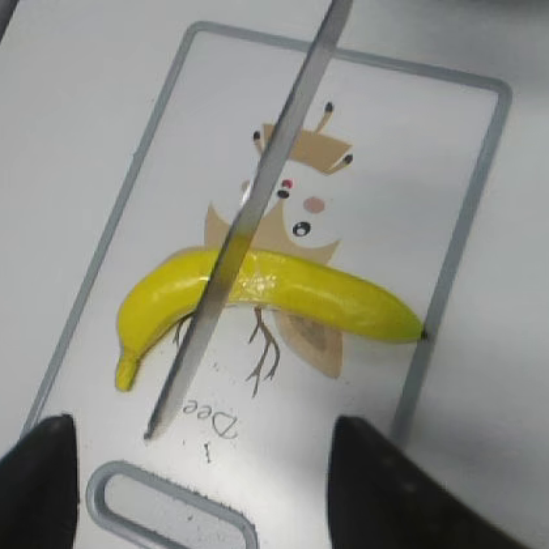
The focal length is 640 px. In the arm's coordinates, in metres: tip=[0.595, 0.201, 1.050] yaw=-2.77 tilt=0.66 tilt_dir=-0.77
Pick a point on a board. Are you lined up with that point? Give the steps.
Board: at (449, 170)
Spot straight below the gripper: (338, 454)
Error right in the picture ≈ 0.072 m
Error up in the picture ≈ 0.164 m
Picture right, in the arm's axes = (cos(yaw), sin(yaw)) = (cos(-2.77), sin(-2.77)) = (-0.932, -0.363)
Picture up, in the arm's axes = (-sin(yaw), cos(yaw)) = (0.363, -0.932)
Move = error right × picture right + error up × picture up = 0.072 × (-0.932, -0.363) + 0.164 × (0.363, -0.932) = (-0.008, -0.179) m
New position = tip + move = (0.595, 0.201) + (-0.008, -0.179) = (0.587, 0.022) m
Length of the move = √((-0.008)² + (-0.179)²) = 0.179 m
Lined up (within 0.02 m)? 0.179 ≥ 0.02, so no
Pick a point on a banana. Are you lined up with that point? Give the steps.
Banana: at (344, 294)
Spot straight below the gripper: (338, 454)
Error right in the picture ≈ 0.010 m
Error up in the picture ≈ 0.086 m
Picture right, in the arm's axes = (cos(yaw), sin(yaw)) = (cos(-2.77), sin(-2.77)) = (-0.932, -0.363)
Picture up, in the arm's axes = (-sin(yaw), cos(yaw)) = (0.363, -0.932)
Move = error right × picture right + error up × picture up = 0.010 × (-0.932, -0.363) + 0.086 × (0.363, -0.932) = (0.022, -0.084) m
New position = tip + move = (0.595, 0.201) + (0.022, -0.084) = (0.617, 0.117) m
Length of the move = √(0.022² + (-0.084)²) = 0.087 m
Lined up (within 0.02 m)? 0.087 ≥ 0.02, so no
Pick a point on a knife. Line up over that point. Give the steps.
Knife: at (252, 222)
Spot straight below the gripper: (338, 454)
Error right in the picture ≈ -0.045 m
Error up in the picture ≈ 0.141 m
Picture right, in the arm's axes = (cos(yaw), sin(yaw)) = (cos(-2.77), sin(-2.77)) = (-0.932, -0.363)
Picture up, in the arm's axes = (-sin(yaw), cos(yaw)) = (0.363, -0.932)
Move = error right × picture right + error up × picture up = -0.045 × (-0.932, -0.363) + 0.141 × (0.363, -0.932) = (0.093, -0.115) m
New position = tip + move = (0.595, 0.201) + (0.093, -0.115) = (0.688, 0.086) m
Length of the move = √(0.093² + (-0.115)²) = 0.148 m
Lined up already (within 0.02 m)? 0.148 ≥ 0.02, so no
